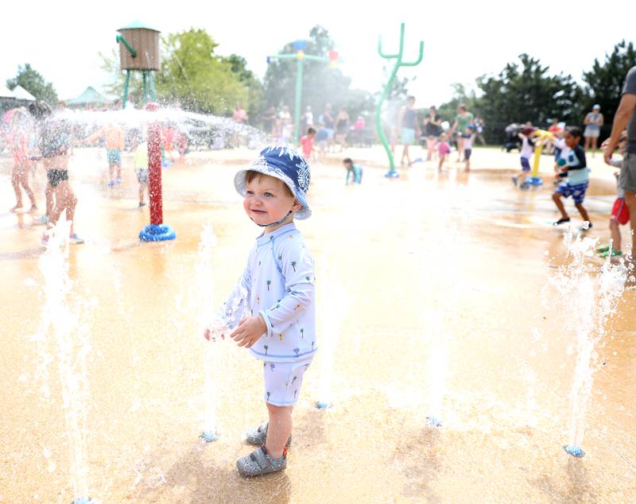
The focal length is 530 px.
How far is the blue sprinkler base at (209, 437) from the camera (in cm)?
225.2
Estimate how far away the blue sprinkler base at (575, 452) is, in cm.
221.0
